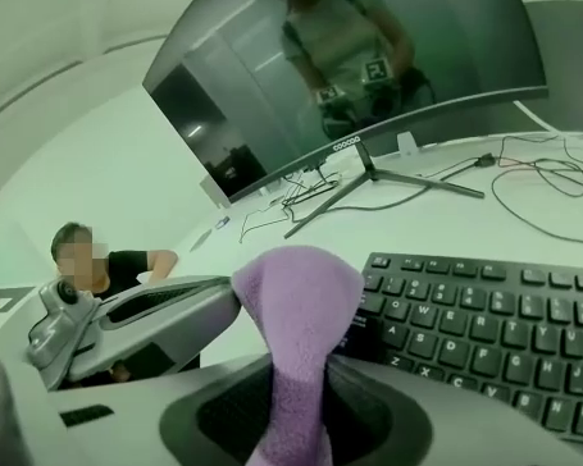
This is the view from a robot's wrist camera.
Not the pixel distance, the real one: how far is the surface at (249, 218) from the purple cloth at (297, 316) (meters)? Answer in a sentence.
I get 0.655m.

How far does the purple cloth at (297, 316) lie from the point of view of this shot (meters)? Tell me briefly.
0.095m, roughly.

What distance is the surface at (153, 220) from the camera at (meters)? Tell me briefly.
Looks like 1.996m.

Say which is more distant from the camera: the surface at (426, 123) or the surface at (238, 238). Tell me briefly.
The surface at (238, 238), by depth.

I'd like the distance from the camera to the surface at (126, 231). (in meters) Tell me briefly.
1.826m.

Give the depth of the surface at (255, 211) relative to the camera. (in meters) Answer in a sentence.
Its depth is about 0.743m.

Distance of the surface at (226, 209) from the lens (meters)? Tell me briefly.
Estimated at 1.249m.

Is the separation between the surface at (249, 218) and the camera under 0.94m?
yep

